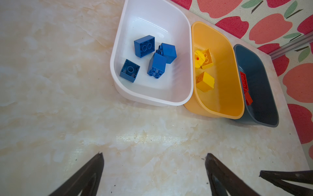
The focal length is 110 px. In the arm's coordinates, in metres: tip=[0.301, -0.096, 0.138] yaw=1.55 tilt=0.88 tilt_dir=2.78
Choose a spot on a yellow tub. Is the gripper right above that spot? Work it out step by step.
Yellow tub: pixel (225, 85)
Where the gripper would land: (127, 148)
Offset right in the picture ≈ 0.276 m
Offset up in the picture ≈ 0.156 m
Picture right, in the arm's axes = (cos(yaw), sin(yaw)) = (cos(1.55), sin(1.55)) = (0.021, 1.000)
Picture up, in the arm's axes = (-sin(yaw), cos(yaw)) = (-1.000, 0.021)
Move = offset right * picture right + offset up * picture up = 0.276 * (0.021, 1.000) + 0.156 * (-1.000, 0.021) = (-0.150, 0.279) m
New position = tip + move = (0.301, -0.096) + (-0.150, 0.279) = (0.151, 0.183) m
Distance to move = sqrt((-0.150)^2 + 0.279^2) = 0.317 m
Lined up (within 0.02 m)? 0.317 >= 0.02, so no
